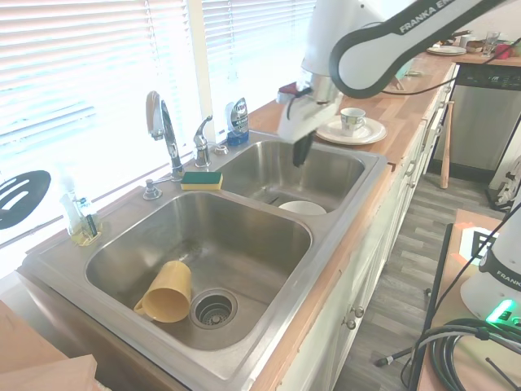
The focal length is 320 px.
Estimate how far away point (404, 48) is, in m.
0.45
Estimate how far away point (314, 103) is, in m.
0.63
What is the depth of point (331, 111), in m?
0.72
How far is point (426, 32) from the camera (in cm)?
43.5
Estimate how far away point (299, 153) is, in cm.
72.3
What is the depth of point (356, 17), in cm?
53.9
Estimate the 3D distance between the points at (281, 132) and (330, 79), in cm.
13.2
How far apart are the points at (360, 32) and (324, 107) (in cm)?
22.1
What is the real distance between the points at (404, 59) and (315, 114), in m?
0.22
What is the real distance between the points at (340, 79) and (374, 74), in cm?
5.3
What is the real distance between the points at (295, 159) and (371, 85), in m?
0.28
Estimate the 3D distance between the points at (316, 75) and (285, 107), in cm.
8.0
